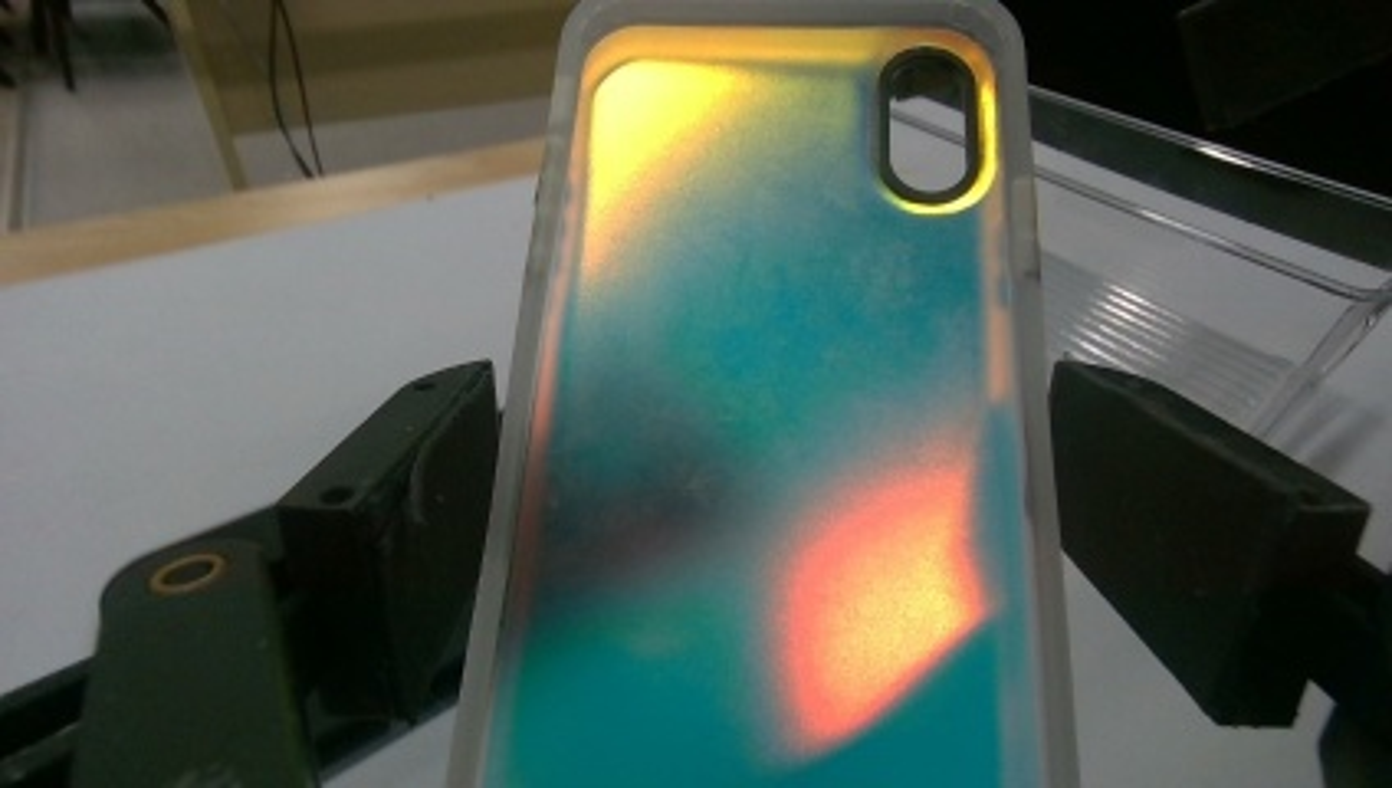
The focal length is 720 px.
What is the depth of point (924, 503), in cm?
8.2
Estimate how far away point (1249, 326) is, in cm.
31.0
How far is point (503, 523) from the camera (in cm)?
8.3
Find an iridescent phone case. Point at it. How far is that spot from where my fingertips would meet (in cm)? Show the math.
Where the fingertips would meet: at (759, 407), depth ≈ 11.2 cm
Iridescent phone case: at (769, 609), depth ≈ 8.0 cm
Ahead = object depth − fingertip depth = 8.0 − 11.2 = -3.2 cm
Right of the fingertips ≈ -0.2 cm
Down from the fingertips ≈ 2.2 cm
Total distance = √(ahead² + right² + down²) = √((-3.2)² + (-0.2)² + 2.2²) = 3.9 cm
